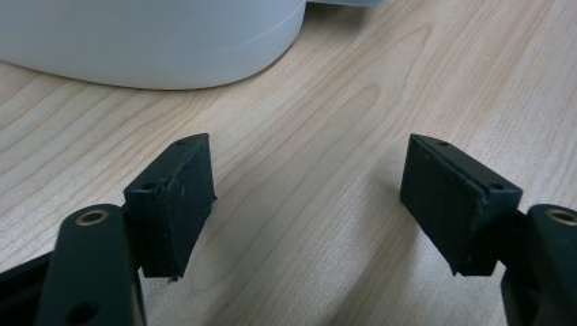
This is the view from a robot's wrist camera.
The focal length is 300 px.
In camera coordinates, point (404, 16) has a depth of 14.6 centimetres.
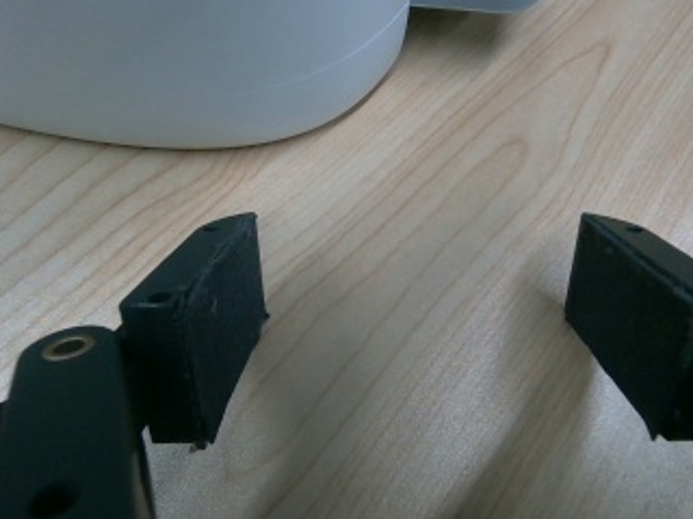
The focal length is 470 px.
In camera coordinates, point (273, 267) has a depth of 11.1 centimetres.
